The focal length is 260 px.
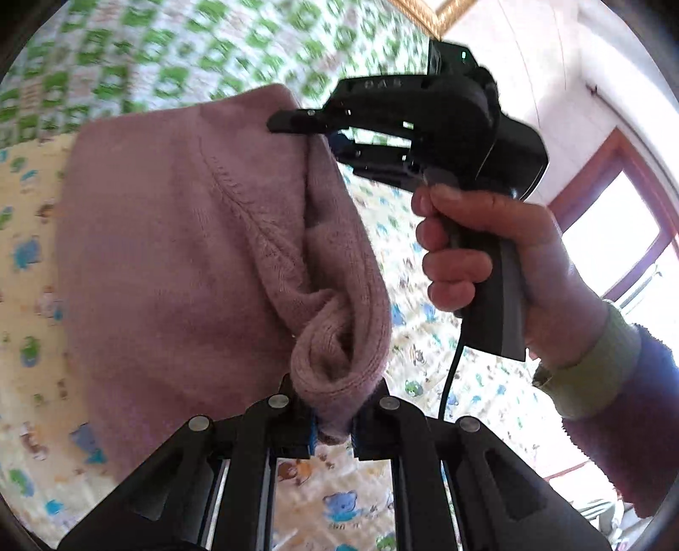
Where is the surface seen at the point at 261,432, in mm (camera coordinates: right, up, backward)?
(-20, -41, -63)

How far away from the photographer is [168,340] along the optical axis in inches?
4.16

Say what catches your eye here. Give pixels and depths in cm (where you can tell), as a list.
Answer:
- window (615, 237)
- small mauve knitted garment (178, 254): 12.2 cm
- yellow cartoon-print sheet (26, 204)

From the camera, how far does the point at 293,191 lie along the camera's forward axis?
152 mm

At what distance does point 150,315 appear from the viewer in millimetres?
105

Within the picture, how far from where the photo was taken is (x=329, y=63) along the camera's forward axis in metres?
0.263

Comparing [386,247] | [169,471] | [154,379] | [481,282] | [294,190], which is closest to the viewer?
[169,471]

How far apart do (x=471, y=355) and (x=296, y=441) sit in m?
0.384

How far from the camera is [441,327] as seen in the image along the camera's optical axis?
1.153 ft

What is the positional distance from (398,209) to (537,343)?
1.202 feet

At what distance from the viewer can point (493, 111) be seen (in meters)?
0.090

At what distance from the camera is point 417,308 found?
342mm

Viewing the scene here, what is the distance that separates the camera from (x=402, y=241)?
396 mm

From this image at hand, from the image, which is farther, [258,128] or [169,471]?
[258,128]

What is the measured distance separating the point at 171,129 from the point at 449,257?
194 millimetres

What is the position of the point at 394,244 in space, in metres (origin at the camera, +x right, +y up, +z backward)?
(0.089, 0.060, -0.376)

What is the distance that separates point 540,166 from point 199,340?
0.194 metres

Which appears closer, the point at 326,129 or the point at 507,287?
the point at 507,287
